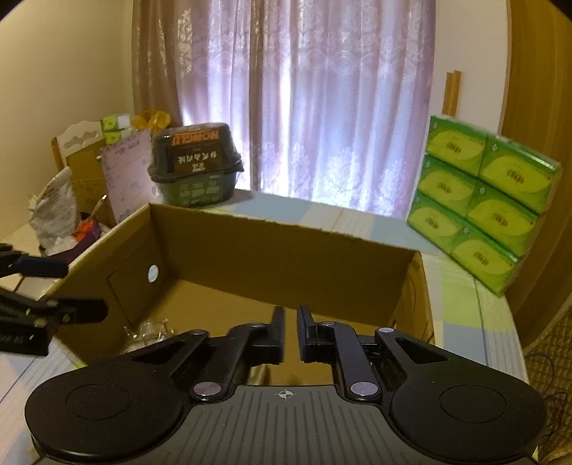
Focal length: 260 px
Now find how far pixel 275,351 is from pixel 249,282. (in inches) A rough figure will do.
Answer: 11 in
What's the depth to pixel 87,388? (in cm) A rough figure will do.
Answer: 5 cm
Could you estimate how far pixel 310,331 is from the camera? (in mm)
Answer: 110 mm
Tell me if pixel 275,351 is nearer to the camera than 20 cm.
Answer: yes
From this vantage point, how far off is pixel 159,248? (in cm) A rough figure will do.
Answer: 39 cm
